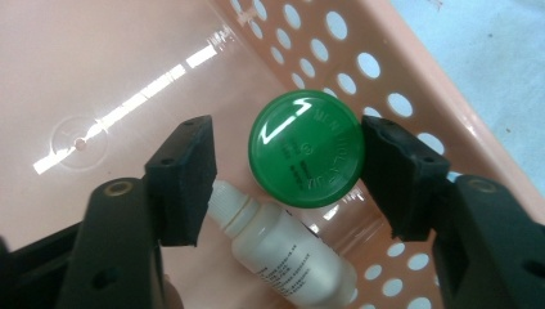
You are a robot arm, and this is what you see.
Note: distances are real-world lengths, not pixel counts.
The distance from point column 274, row 122 to point column 188, row 45 is 3 inches.
Point column 370, row 16 is at a depth of 3 inches.
Between point column 188, row 45 and point column 274, row 122, the one closer to the camera is point column 274, row 122.
The distance from the camera to point column 70, row 178 is 5 inches.
The scene depth at point column 144, row 156 is 5 inches.
